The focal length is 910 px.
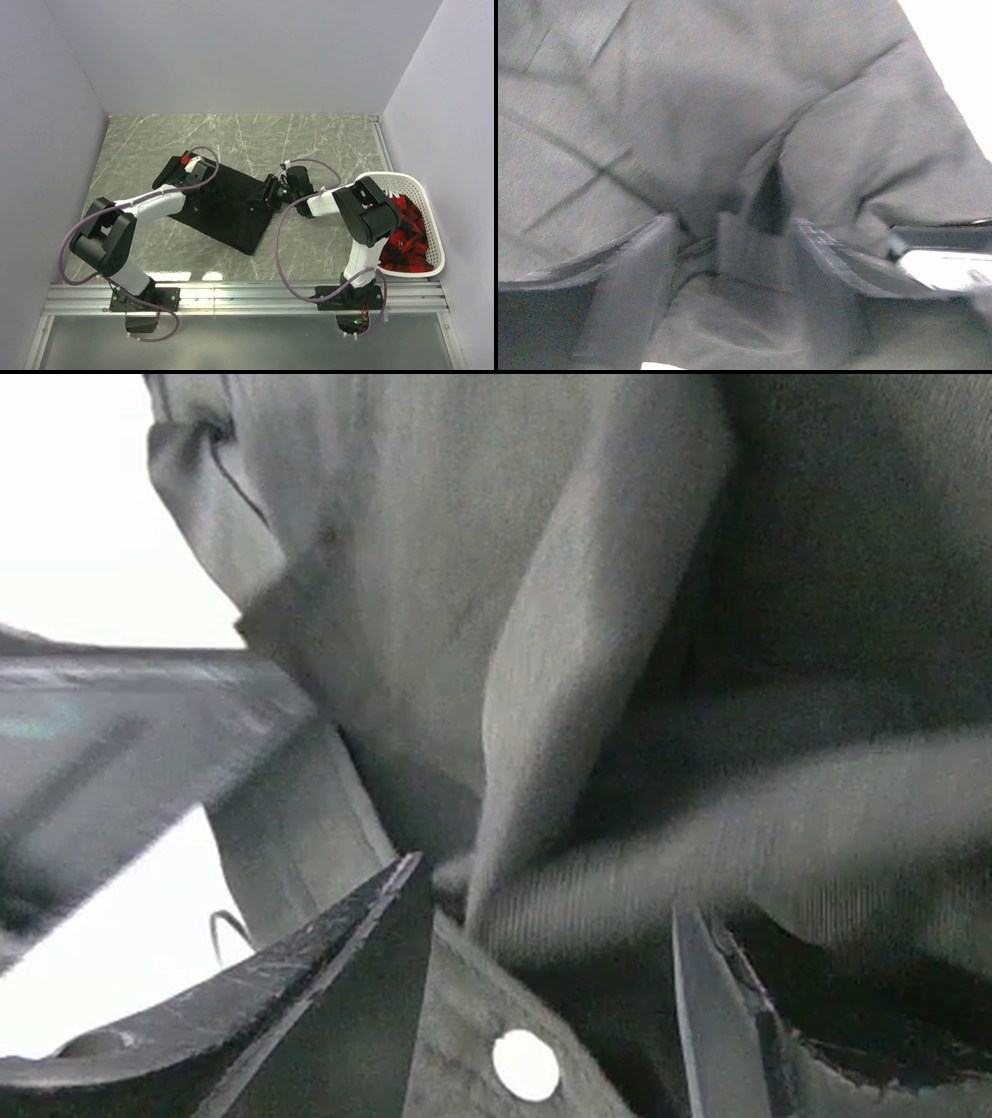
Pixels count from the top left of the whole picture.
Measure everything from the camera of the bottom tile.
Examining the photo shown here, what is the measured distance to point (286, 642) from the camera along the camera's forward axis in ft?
0.708

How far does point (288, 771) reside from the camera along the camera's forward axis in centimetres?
21.9

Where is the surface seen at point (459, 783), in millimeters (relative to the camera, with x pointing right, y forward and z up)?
(-7, 188, -8)

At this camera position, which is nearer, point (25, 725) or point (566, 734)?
point (566, 734)

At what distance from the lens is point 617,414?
0.117 meters

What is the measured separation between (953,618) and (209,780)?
161mm

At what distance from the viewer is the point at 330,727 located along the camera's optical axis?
0.212 meters

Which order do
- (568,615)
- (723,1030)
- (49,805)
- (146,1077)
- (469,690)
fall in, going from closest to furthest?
(146,1077) → (723,1030) → (568,615) → (469,690) → (49,805)

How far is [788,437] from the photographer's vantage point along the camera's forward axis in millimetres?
112

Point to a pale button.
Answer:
(524, 1065)

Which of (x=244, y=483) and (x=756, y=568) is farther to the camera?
(x=244, y=483)

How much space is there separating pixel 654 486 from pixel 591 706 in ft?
0.097

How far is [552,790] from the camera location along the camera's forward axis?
13.5cm

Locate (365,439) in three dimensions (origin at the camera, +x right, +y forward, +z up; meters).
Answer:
(-0.026, 0.185, 0.061)

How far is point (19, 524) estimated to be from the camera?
61.5 cm

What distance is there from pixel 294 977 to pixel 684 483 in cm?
7.5

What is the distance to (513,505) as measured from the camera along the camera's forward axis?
0.503ft
